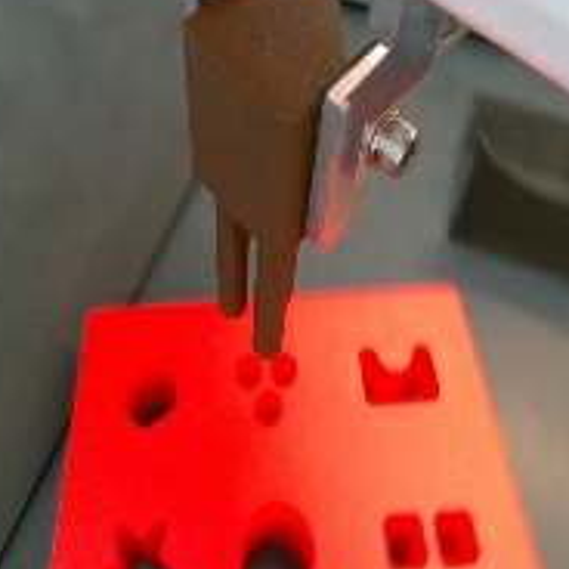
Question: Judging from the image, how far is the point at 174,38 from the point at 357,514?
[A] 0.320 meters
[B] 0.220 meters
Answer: A

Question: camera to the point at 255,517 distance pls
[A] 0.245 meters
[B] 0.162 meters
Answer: A

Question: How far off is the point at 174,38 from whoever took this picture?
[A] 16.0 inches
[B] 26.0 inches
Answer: A

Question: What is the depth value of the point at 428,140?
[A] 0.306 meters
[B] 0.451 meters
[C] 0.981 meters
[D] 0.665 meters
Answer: B

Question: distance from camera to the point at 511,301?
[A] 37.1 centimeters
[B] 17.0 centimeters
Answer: A

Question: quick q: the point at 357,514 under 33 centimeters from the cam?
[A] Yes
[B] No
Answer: A

